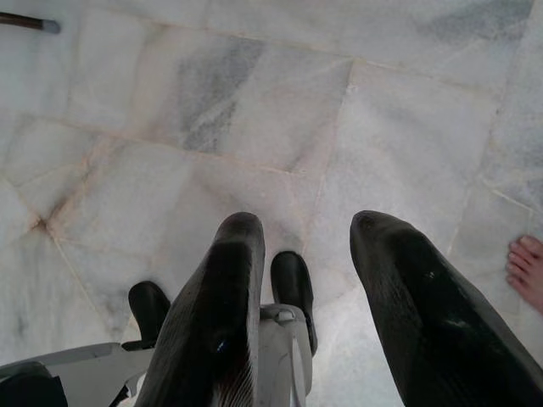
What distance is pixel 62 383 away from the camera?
1.067 feet

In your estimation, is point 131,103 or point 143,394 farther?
point 131,103

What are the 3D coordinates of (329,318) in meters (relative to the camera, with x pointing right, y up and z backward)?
(0.105, -0.219, -0.640)

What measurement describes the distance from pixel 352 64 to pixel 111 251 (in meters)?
0.61

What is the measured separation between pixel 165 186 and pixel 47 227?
0.902 ft

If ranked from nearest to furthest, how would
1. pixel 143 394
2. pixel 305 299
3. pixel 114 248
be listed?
pixel 143 394
pixel 305 299
pixel 114 248

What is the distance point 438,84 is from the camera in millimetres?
647

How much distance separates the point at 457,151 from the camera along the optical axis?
63.7cm

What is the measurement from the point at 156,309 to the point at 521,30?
2.832 ft

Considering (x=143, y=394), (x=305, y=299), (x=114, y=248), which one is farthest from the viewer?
(x=114, y=248)

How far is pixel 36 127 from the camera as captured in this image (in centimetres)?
73.9

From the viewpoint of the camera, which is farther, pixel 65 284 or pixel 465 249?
pixel 65 284

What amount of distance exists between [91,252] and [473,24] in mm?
881

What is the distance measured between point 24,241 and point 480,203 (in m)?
0.92

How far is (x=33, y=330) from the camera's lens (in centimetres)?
70.7

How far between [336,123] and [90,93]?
527 mm

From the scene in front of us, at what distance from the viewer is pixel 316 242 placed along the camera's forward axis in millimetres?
651

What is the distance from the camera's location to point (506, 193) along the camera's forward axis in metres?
0.62

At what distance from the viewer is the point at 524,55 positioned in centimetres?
63.6

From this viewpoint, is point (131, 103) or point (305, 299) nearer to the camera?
point (305, 299)

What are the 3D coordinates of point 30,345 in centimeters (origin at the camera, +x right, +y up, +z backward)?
(-50.7, -29.9, -70.6)

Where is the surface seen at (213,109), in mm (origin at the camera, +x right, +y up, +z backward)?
(-122, 187, -692)

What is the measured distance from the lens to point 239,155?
679 mm
